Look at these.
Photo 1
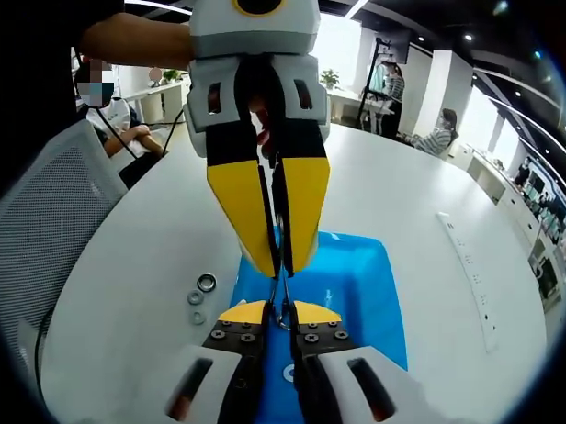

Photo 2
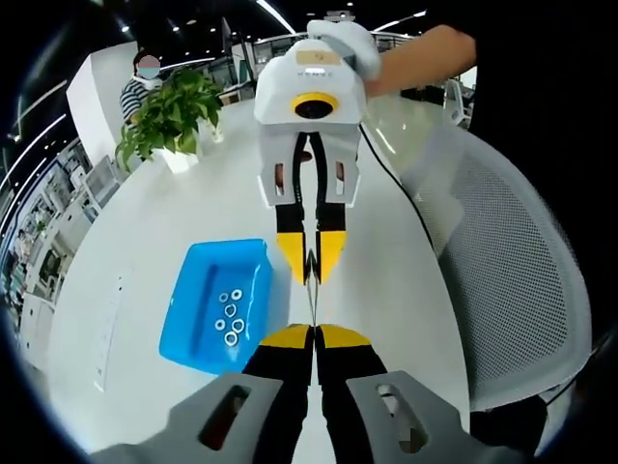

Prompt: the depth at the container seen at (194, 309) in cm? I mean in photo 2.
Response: about 23.4 centimeters

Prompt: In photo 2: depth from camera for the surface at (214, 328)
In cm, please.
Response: about 22.4 centimeters

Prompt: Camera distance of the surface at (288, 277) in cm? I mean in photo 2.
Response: about 27.0 centimeters

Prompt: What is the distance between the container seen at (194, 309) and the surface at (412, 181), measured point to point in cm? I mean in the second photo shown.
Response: about 44.2 centimeters

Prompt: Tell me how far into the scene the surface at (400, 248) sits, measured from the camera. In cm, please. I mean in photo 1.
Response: about 22.9 centimeters

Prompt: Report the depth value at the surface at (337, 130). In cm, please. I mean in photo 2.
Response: about 14.7 centimeters

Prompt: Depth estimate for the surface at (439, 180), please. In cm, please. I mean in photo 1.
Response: about 44.8 centimeters

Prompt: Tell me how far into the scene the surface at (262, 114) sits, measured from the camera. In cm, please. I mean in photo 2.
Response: about 11.3 centimeters

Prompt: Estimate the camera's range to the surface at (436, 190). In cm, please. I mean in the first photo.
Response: about 38.8 centimeters

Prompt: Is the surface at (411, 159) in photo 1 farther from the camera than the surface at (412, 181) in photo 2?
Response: yes

